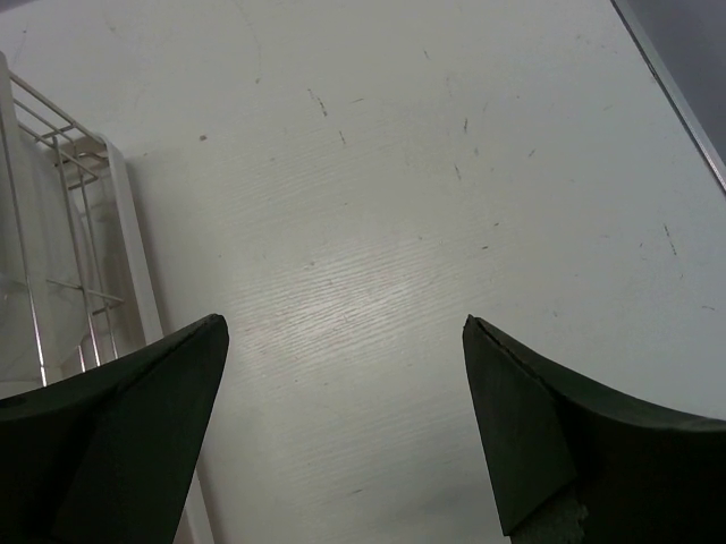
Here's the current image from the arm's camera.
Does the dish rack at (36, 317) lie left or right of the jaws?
left
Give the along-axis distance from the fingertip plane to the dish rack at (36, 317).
4.4 centimetres
